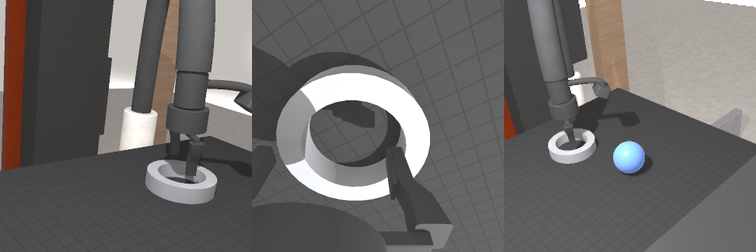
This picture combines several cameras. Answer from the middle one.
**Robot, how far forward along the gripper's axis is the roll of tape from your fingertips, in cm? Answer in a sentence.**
The forward distance from the fingertips along the gripper's pointing direction to the roll of tape is 1.2 cm.

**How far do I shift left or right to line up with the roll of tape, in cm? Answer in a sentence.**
The side offset from the fingertips to the roll of tape works out to 0.9 cm to the right.

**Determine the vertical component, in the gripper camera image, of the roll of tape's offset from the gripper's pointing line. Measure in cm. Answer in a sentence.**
In end-effector coordinates, the vertical delta from the gripper's pointing axis to the roll of tape is 4.1 cm up.

